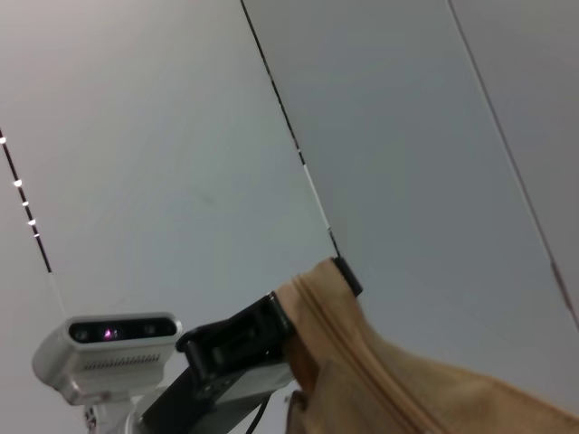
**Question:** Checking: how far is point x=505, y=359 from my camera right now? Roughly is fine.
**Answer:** Approximately 0.65 meters.

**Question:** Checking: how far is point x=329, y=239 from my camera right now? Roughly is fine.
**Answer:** Approximately 0.85 meters.

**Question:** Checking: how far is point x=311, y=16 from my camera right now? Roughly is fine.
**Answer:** Approximately 0.73 meters.

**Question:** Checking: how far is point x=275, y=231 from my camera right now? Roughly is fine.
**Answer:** Approximately 0.83 meters.

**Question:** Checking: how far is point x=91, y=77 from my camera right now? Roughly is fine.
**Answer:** Approximately 0.78 meters.

